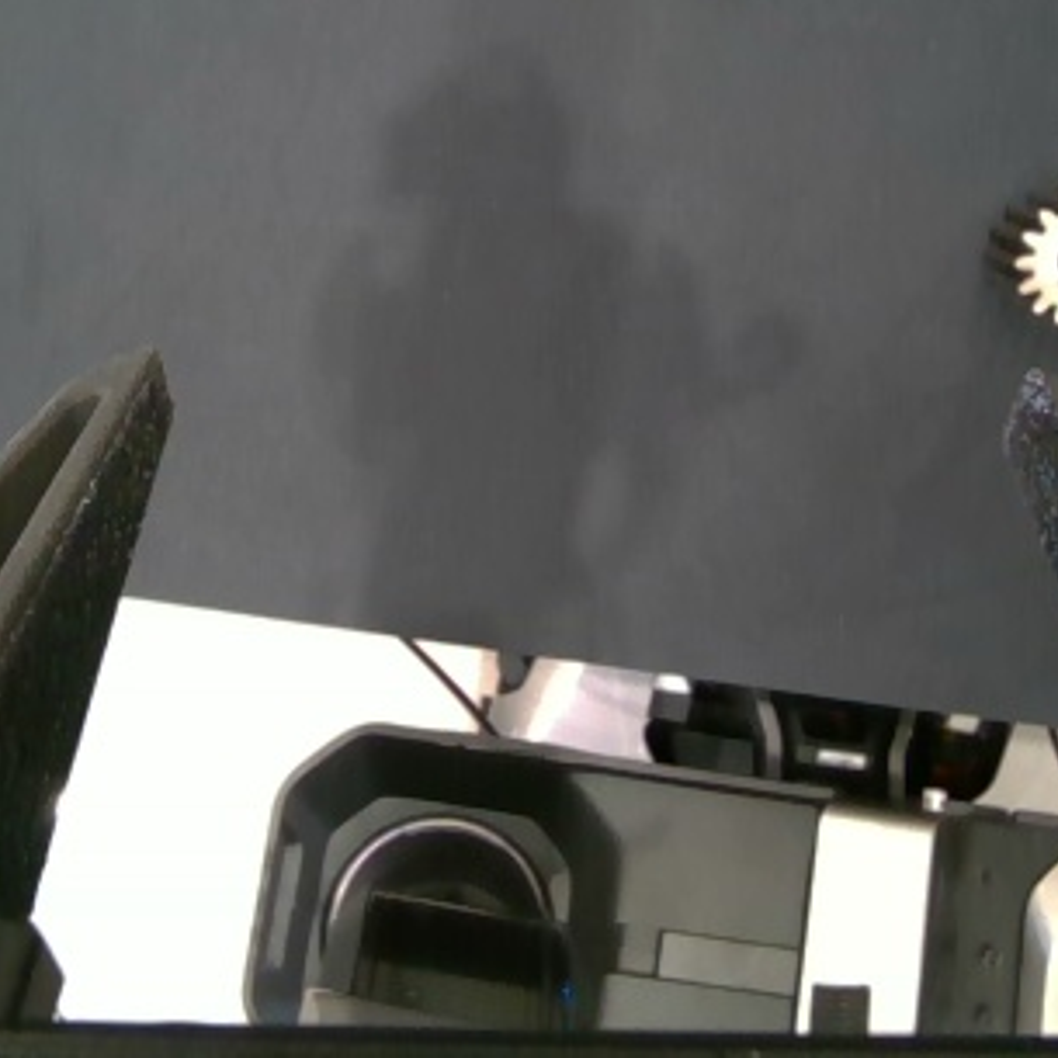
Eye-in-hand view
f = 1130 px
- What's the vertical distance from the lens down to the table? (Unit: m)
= 0.378
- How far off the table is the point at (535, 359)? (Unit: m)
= 0.000
